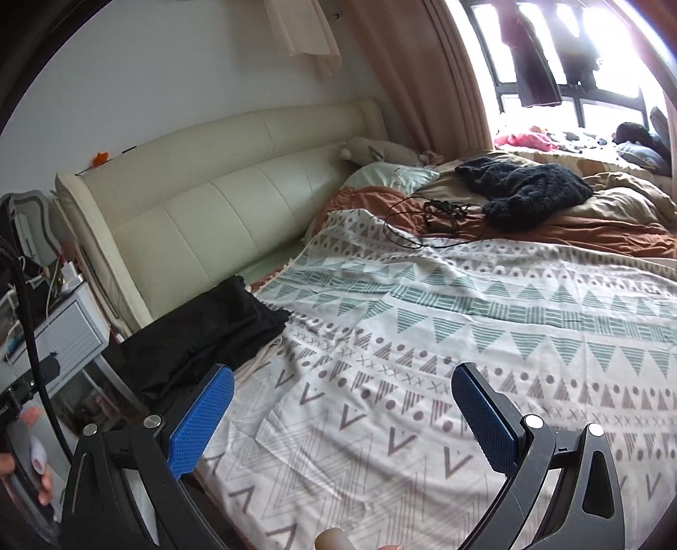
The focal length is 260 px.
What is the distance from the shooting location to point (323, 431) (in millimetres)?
334

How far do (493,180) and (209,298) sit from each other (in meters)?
1.07

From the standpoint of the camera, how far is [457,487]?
0.694 feet

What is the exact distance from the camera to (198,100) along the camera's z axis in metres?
0.85

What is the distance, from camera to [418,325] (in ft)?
1.61

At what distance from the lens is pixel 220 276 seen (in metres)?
0.91

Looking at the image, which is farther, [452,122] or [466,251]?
[452,122]

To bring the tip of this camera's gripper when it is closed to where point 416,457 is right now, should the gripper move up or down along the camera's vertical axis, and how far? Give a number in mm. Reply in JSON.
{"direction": "down", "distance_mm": 166}

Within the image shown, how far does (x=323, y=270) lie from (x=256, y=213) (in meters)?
0.41

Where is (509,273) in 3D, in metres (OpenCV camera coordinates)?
(0.411, -0.042, 0.541)

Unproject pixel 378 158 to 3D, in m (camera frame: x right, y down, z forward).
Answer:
(0.192, -0.665, 1.185)

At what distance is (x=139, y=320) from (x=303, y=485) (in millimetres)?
725

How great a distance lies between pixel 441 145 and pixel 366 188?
0.75m

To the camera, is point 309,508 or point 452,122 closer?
point 309,508

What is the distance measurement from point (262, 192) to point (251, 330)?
0.74 m

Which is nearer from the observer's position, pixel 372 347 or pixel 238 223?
pixel 372 347

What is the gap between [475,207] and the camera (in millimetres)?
814

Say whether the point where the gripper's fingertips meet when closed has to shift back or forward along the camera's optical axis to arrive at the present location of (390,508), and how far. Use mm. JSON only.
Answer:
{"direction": "forward", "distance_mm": 85}

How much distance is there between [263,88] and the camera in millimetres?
1070

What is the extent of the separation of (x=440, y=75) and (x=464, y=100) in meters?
0.21

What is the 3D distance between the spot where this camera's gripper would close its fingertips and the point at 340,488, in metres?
0.23

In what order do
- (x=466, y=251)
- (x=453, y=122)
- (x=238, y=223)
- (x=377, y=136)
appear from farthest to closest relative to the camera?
(x=377, y=136)
(x=453, y=122)
(x=238, y=223)
(x=466, y=251)

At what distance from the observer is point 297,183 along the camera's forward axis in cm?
110.9

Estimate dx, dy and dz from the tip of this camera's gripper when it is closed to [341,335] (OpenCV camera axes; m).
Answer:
(0.003, 0.053, 0.400)

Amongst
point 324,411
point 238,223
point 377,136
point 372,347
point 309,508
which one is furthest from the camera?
point 377,136

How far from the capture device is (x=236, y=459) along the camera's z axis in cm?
30.6

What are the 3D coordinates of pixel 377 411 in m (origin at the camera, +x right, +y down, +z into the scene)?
(0.053, 0.171, 0.344)
